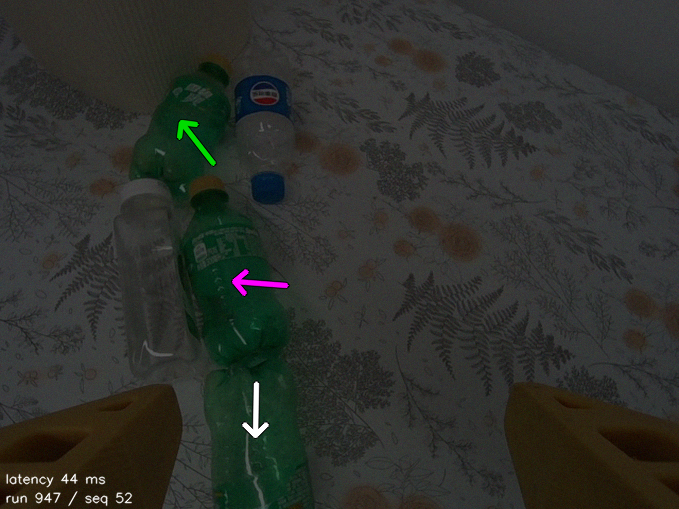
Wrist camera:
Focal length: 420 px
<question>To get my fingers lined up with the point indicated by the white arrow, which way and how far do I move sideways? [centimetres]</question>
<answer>left by 5.3 cm</answer>
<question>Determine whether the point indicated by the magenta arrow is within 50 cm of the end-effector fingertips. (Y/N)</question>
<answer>Y</answer>
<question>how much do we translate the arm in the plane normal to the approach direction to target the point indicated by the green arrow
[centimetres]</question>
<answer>left by 14.1 cm, then up by 1.4 cm</answer>
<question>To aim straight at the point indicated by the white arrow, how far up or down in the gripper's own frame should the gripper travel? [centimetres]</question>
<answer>down by 14.1 cm</answer>
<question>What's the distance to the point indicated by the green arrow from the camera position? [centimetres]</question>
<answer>roughly 36.4 cm</answer>
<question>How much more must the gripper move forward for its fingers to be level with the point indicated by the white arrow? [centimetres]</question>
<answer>roughly 11.1 cm</answer>
